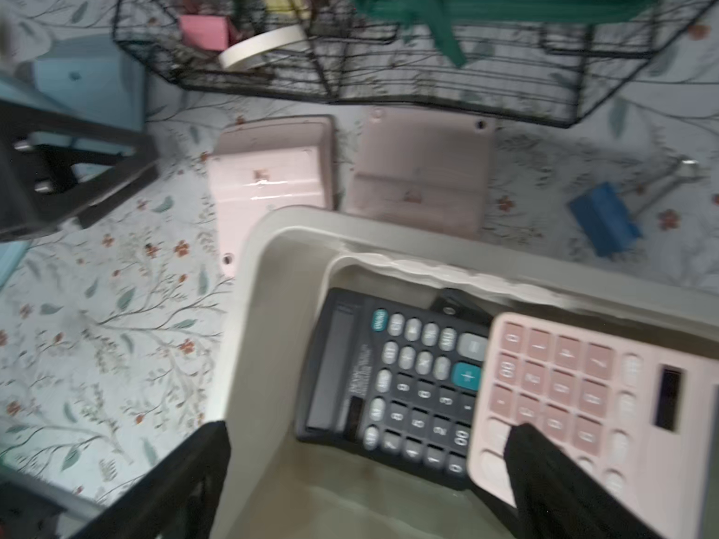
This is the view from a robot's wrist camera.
Operator: Guess how far pixel (232, 373) is from the lens. (in centimeters) A rough figure will do.
Robot: 17
Operator: Is it pixel (494, 52) or pixel (524, 317) that's closer to the camera?
Robot: pixel (524, 317)
Operator: Quick check: how far is pixel (120, 209) from pixel (581, 390) in centimeters? A rough figure will do.
Robot: 46
